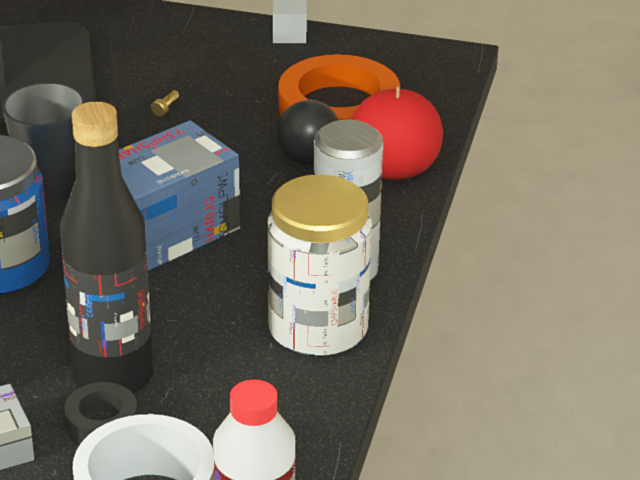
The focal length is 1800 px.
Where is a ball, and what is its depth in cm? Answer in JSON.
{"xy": [302, 128], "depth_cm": 155.5}
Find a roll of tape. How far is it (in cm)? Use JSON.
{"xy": [96, 402], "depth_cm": 132.1}
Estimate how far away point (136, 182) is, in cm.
143.3
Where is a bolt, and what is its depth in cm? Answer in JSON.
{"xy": [163, 104], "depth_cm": 164.5}
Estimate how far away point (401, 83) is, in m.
1.706
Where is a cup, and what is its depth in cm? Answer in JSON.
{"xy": [46, 131], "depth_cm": 148.7}
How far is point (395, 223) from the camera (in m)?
1.522
